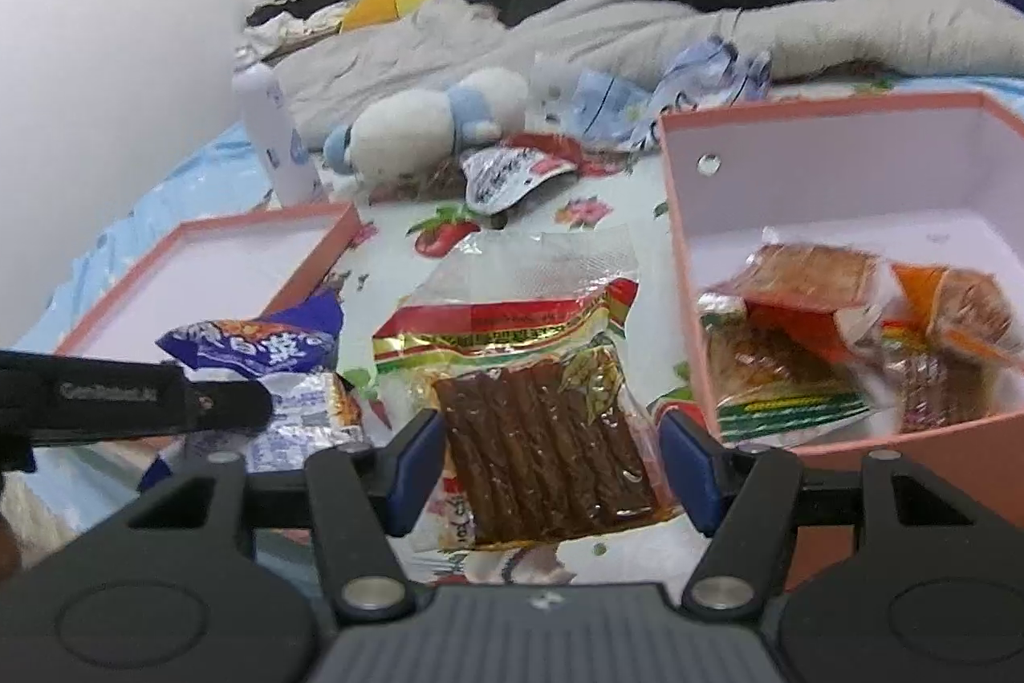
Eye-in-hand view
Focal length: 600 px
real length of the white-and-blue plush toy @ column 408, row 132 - 265 mm
